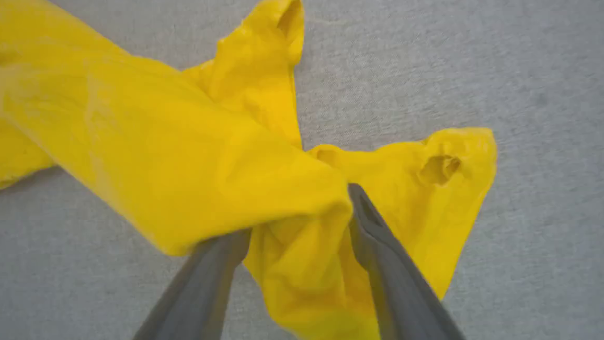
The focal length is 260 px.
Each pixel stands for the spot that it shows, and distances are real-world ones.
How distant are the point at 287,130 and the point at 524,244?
0.13 metres

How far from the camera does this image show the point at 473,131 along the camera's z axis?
128mm

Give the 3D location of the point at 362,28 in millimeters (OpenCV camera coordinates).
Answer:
(35, -83, 150)

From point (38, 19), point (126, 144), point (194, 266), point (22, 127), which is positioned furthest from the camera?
point (38, 19)

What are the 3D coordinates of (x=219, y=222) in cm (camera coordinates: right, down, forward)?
(-2.5, 1.6, 7.6)

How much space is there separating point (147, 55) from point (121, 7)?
53 millimetres

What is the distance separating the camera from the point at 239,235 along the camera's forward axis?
8.4cm

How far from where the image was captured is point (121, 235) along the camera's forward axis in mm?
143

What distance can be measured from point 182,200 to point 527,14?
205mm

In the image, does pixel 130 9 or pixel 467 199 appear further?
pixel 130 9

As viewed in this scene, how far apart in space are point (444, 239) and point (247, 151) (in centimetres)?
10.1

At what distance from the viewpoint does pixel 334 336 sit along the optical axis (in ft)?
0.38

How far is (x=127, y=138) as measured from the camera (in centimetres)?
9.0

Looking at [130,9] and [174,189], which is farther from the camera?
[130,9]

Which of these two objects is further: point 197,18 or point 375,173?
point 197,18

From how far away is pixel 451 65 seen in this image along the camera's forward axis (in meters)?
0.14

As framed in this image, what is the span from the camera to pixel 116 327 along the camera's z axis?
13.4 cm

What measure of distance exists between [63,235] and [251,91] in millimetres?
144

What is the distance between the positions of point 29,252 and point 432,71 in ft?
0.86

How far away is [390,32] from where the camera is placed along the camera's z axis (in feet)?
0.48

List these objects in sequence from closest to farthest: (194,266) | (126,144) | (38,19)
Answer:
1. (194,266)
2. (126,144)
3. (38,19)

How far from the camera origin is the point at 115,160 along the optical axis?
0.299ft

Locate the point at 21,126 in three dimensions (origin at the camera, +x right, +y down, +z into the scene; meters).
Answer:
(-0.142, -0.022, 0.118)
